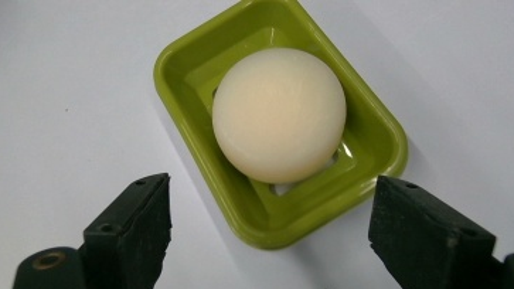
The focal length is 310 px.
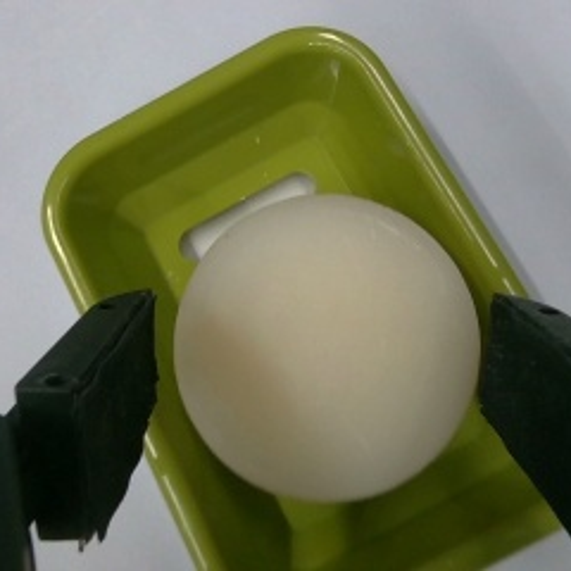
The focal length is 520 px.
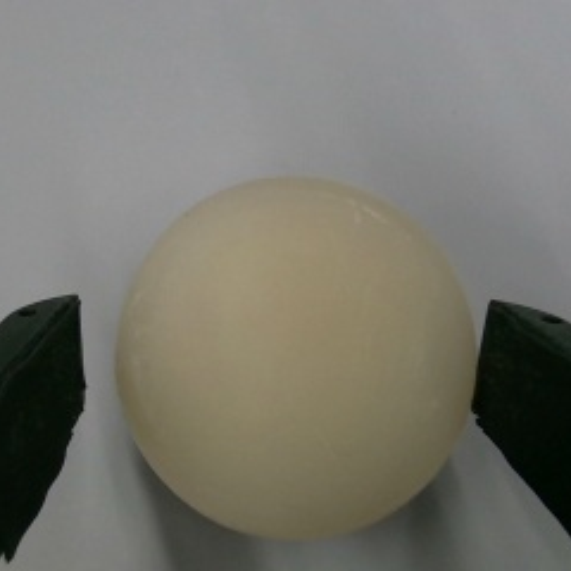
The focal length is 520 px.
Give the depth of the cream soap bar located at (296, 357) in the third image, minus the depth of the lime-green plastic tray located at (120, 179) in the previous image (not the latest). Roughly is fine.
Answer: -5cm
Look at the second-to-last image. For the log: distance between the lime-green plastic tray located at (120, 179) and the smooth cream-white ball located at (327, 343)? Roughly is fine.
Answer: 7cm
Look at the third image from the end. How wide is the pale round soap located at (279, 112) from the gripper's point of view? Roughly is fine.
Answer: 6cm
